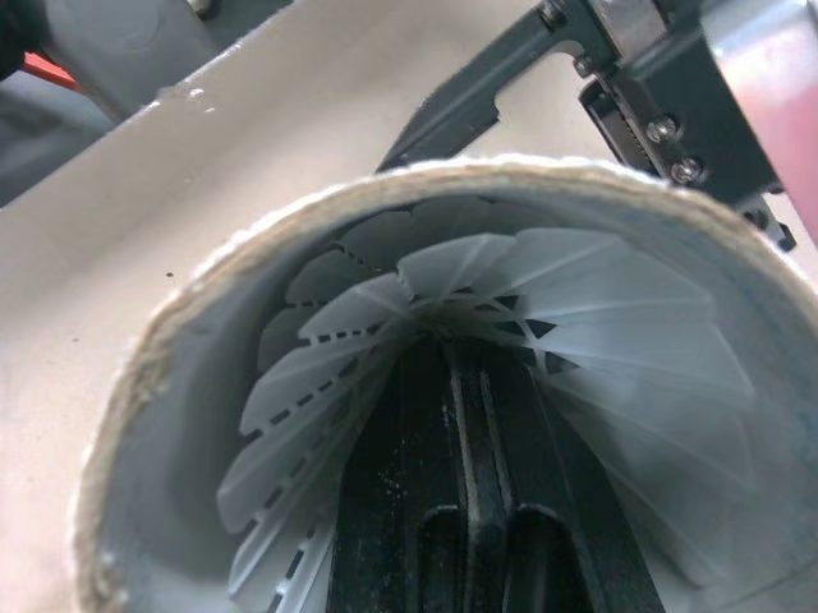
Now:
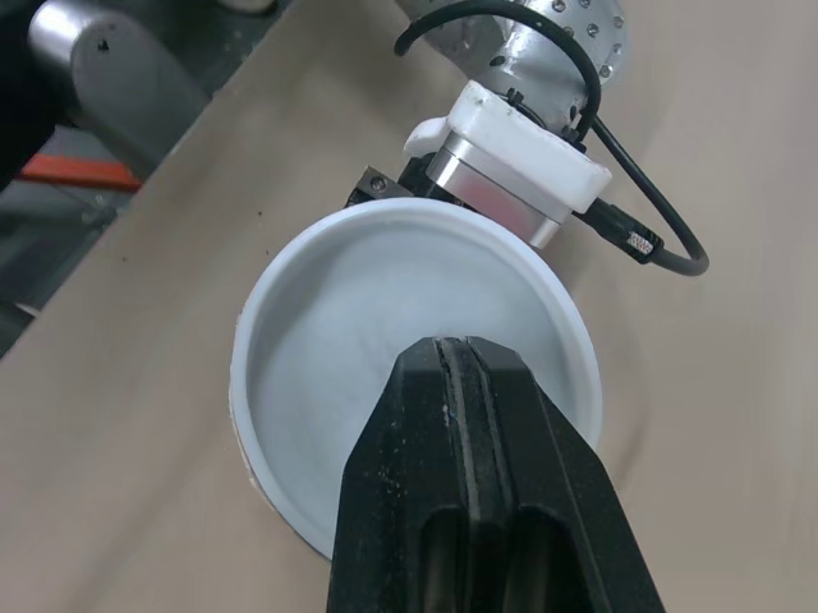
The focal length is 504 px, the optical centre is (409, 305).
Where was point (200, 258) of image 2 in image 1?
[62, 309]
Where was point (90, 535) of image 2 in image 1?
out of view
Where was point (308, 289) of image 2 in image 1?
moved
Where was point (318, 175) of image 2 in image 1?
hidden
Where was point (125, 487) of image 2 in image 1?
out of view
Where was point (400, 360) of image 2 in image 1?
on the gripper
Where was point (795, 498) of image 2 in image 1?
out of view
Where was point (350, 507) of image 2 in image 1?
on the gripper
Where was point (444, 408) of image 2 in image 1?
on the gripper
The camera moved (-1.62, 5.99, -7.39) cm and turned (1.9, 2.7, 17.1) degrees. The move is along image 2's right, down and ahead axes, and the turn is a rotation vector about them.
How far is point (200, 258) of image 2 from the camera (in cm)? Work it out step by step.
Match in image 1: (62, 309)
Lens distortion: small
Without the rotation = (62, 309) rotated by (-1.9, -2.7, -17.1) degrees = (44, 435)
Disparity in y = 435 - 258 = 177 px
Pixels from centre = 435 - 305 = 130 px
Depth = (focal length × move down - pixels from centre × move ahead) / disparity = (504 × 5.99 - 130 × (-7.39)) / 177 = (3018.96 - (-960.7)) / 177 = 3979.66 / 177 = 22.5 cm
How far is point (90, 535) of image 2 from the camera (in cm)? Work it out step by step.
Match in image 1: out of view, so can't triangulate
Depth by eye ≈ 19.0 cm
